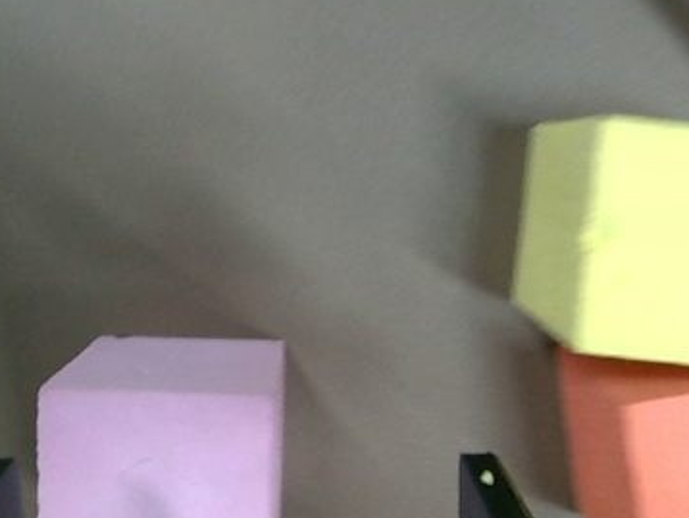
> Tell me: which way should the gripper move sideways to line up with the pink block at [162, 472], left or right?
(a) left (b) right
a
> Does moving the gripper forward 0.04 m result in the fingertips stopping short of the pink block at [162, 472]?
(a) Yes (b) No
b
